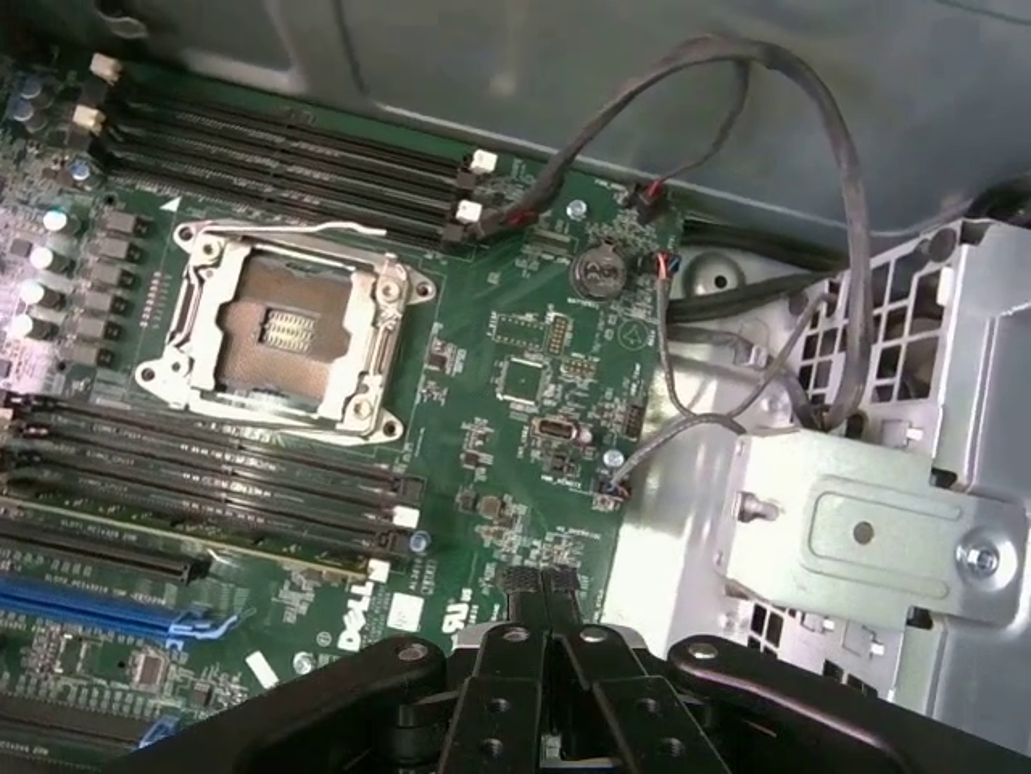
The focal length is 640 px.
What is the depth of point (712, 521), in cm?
26.1
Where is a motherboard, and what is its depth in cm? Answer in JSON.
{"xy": [302, 410], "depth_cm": 24.1}
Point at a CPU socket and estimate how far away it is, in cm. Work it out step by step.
Pixel: (287, 318)
Opposite edges: (179, 299), (395, 349)
Apparent size = sqrt((395 - 179)^2 + (349 - 299)^2) = 222 px
Real size: about 8.4 cm
Distance from the camera = focal length * real size / apparent size = 640 * 8.4 / 222 = 24.2 cm
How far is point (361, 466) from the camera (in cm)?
24.0
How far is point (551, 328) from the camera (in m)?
0.254
